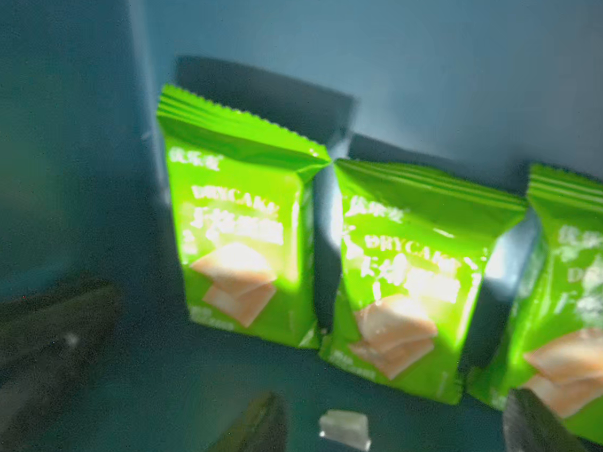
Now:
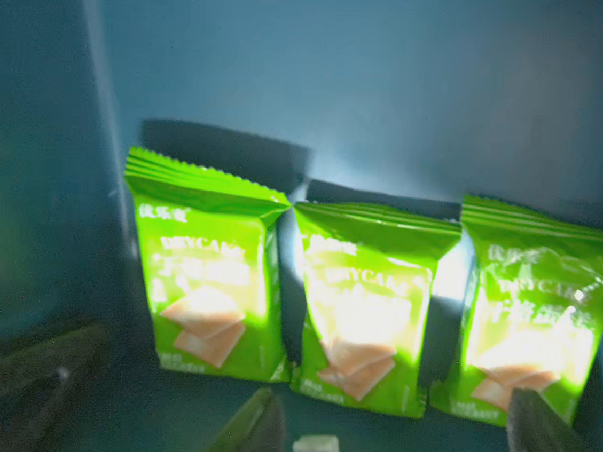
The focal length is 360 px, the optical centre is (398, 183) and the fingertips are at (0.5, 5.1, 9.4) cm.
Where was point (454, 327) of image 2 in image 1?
[503, 314]
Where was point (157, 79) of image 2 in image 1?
[193, 11]
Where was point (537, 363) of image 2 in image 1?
[600, 366]
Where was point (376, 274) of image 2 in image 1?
[422, 247]
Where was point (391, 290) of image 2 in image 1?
[437, 266]
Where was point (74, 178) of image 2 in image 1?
[105, 116]
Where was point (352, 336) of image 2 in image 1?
[390, 311]
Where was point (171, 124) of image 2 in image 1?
[208, 63]
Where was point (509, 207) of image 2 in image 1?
[588, 183]
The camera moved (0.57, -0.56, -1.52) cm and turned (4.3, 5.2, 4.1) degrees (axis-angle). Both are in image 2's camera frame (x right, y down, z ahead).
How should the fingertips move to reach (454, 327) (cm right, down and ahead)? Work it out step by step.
Same point in image 1: (503, 314)
Lens distortion: small
Without the rotation = (503, 314) rotated by (-4.3, -5.2, -4.1) degrees = (481, 335)
Shift in x = 481 - 454 = 27 px
Pixels from centre = 481 - 398 = 83 px
Depth = (focal length * move right - pixels from centre * move ahead) / shift = (360 * 0.57 - 83 * (-1.52)) / 27 = (205.2 - (-126.16)) / 27 = 331.36 / 27 = 12.3 cm
Right of the camera: about 1.9 cm
Down from the camera: about 4.6 cm
Offset = (right, down, depth) - fingertips = (1.9, 4.6, 12.3) - (0.5, 5.1, 9.4) = (1.4, -0.5, 2.9) cm
Would the fingertips close on that exact spot? no
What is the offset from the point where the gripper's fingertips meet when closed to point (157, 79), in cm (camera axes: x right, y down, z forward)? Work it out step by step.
Same point in image 1: (193, 11)
Lens distortion: small, but non-square pixels can throw off triangulation
Estimated depth: about 11.2 cm
Right of the camera: about -7.5 cm
Down from the camera: about -3.0 cm
Offset = (right, down, depth) - fingertips = (-7.5, -3.0, 11.2) - (0.5, 5.1, 9.4) = (-8.0, -8.1, 1.8) cm
Would the fingertips close on that exact spot? no
